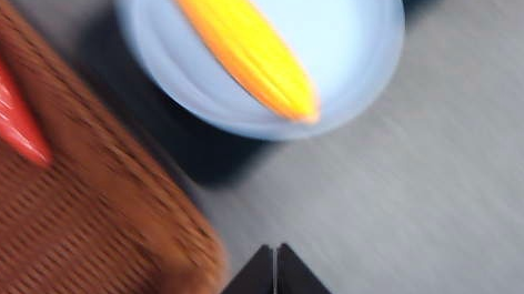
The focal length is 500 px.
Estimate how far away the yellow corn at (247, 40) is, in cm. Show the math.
Physical size ≈ 4.6 cm
Edge pixels: (220, 62), (269, 23)
Size in pixels = √((269 − 220)² + (62 − 23)²) = 63 px
Distance = focal length × physical size ÷ size in pixels = 500 × 4.6 ÷ 63 = 36.5 cm
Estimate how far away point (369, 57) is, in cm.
39.9
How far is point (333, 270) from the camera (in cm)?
35.5
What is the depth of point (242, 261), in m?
0.352
